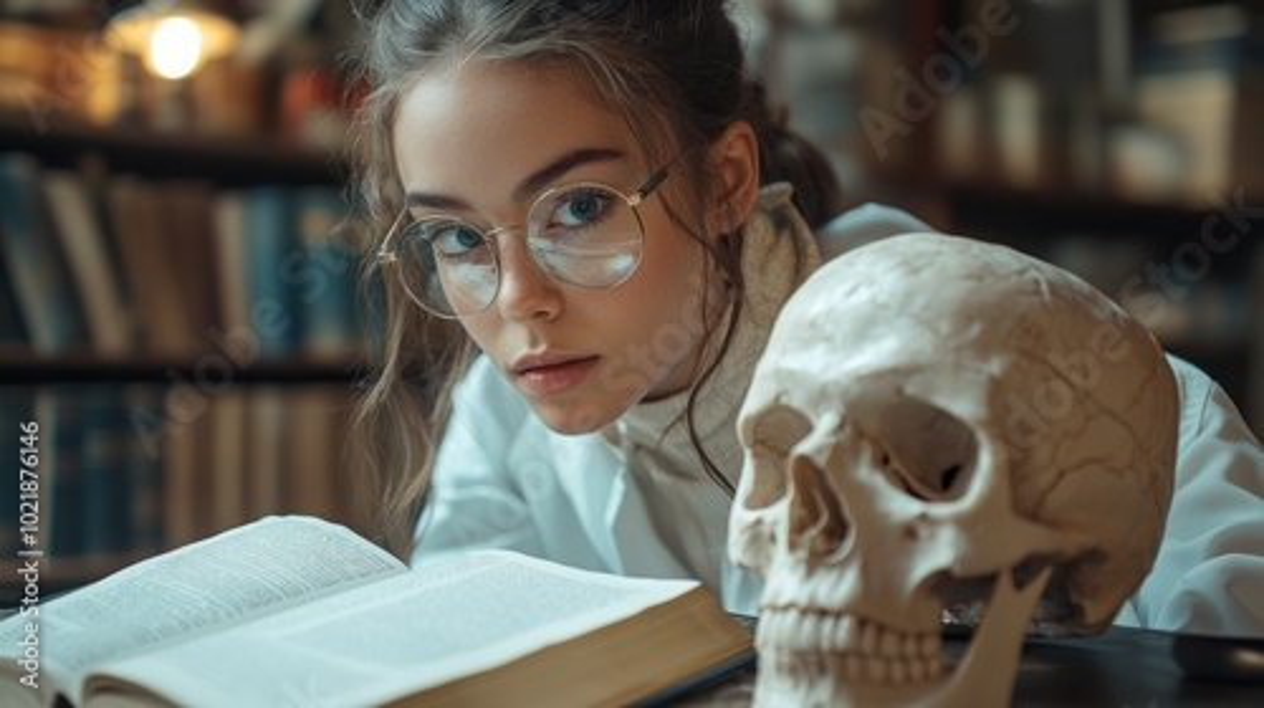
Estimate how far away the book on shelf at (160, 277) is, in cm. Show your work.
Opposite edges: (127, 177), (177, 356)
Physical size ≈ 29.4 cm
Apparent size = √((177 - 127)² + (356 - 177)²) = 186 px
Focal length ≈ 1420 px
Distance = focal length × physical size / apparent size = 1420 × 29.4 / 186 = 224.5 cm
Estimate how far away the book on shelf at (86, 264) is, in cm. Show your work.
Opposite edges: (59, 171), (119, 356)
Physical size ≈ 29.6 cm
Apparent size = √((119 - 59)² + (356 - 171)²) = 194 px
Distance = focal length × physical size / apparent size = 1420 × 29.6 / 194 = 216.7 cm
